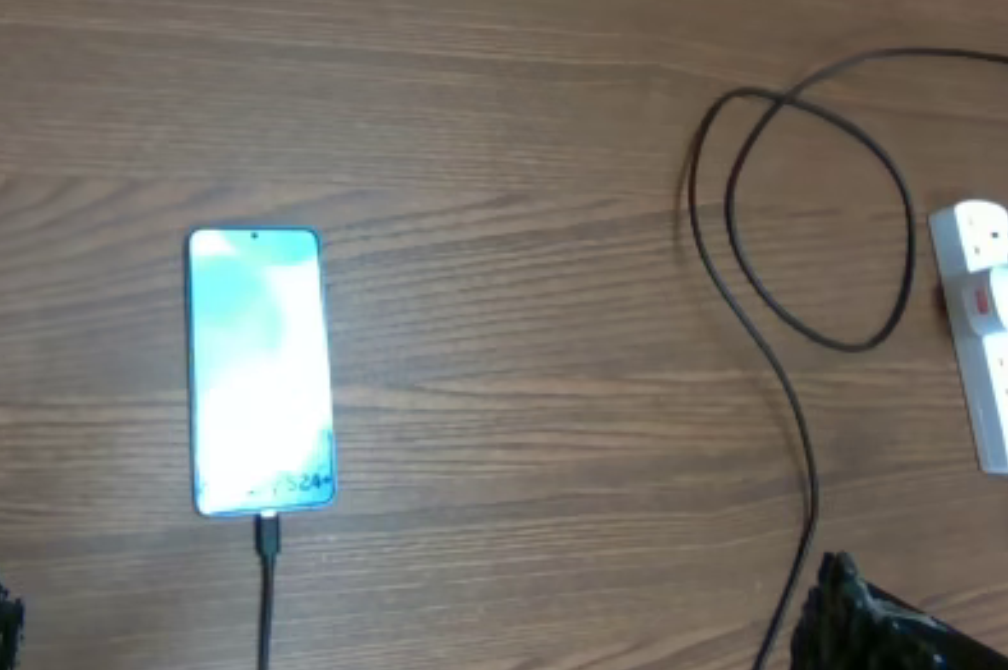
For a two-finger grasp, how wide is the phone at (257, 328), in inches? 3.0
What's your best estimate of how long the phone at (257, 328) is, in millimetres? 156
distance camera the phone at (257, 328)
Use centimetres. 46.3
